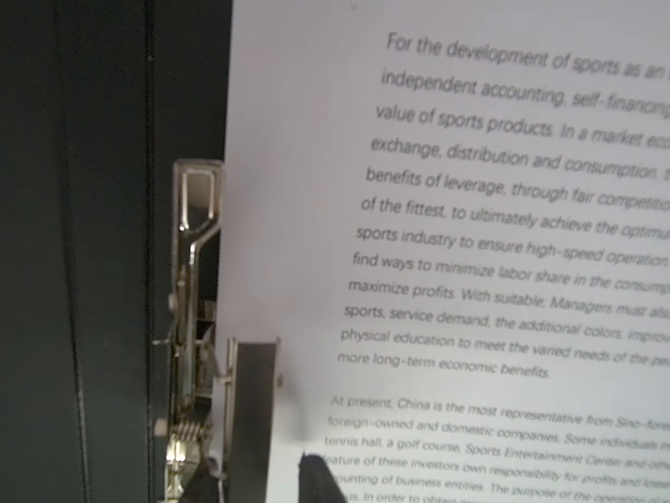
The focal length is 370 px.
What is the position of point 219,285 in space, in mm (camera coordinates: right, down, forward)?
(-29, 8, 87)

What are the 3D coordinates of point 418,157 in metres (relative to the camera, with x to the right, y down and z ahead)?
(0.019, -0.021, 0.094)

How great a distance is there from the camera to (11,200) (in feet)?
0.254

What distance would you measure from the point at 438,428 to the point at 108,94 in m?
0.121

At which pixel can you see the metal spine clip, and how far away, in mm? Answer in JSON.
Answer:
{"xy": [190, 284], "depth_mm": 86}

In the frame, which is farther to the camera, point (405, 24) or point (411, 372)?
point (411, 372)

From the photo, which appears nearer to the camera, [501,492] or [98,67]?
[98,67]

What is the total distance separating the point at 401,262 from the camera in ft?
0.326

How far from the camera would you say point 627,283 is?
4.39 inches

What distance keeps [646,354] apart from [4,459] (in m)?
0.187

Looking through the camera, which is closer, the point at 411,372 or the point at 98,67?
the point at 98,67

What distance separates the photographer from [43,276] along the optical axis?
8.2 cm

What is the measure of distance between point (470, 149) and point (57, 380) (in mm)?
123

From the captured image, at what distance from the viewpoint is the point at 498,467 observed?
4.71 inches

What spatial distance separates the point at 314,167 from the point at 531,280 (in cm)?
6.3

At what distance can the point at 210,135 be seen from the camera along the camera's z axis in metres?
0.083

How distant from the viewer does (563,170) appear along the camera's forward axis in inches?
3.98

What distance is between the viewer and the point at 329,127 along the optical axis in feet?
0.291
